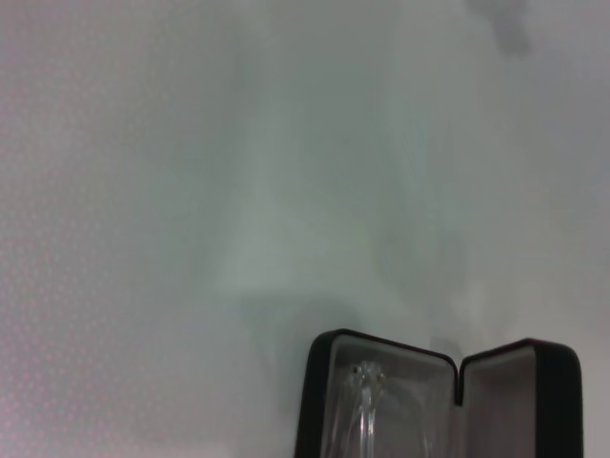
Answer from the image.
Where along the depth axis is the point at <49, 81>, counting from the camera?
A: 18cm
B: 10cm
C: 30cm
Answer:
A
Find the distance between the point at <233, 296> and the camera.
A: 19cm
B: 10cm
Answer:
A
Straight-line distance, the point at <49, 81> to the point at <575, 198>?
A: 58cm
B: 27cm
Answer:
B
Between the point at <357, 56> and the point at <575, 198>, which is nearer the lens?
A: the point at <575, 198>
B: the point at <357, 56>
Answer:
B
